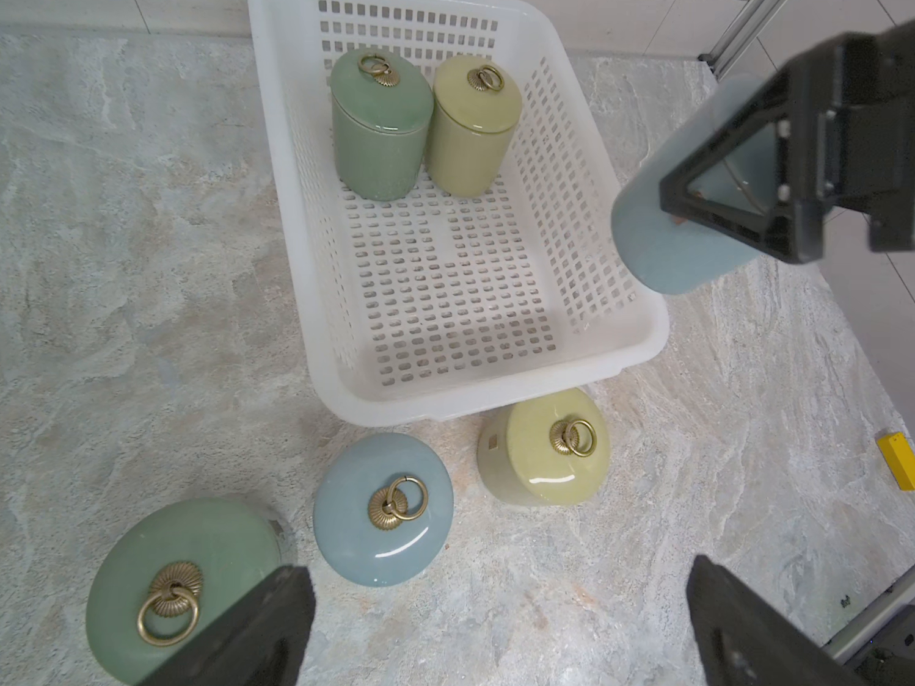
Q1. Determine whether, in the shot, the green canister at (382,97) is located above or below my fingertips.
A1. above

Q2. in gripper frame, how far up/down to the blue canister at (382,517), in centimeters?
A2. down: 9.4 centimeters

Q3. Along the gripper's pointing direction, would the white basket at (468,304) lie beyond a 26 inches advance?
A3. no

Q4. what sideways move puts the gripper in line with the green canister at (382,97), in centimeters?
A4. left: 9.3 centimeters

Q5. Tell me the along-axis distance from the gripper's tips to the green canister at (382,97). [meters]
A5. 0.300 meters

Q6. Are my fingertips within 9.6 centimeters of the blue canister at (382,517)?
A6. no

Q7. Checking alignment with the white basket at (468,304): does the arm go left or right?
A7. left

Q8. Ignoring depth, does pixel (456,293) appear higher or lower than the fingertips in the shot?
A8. higher

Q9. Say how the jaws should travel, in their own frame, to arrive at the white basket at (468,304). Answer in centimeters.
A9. left: 3.3 centimeters; down: 5.4 centimeters; forward: 29.5 centimeters

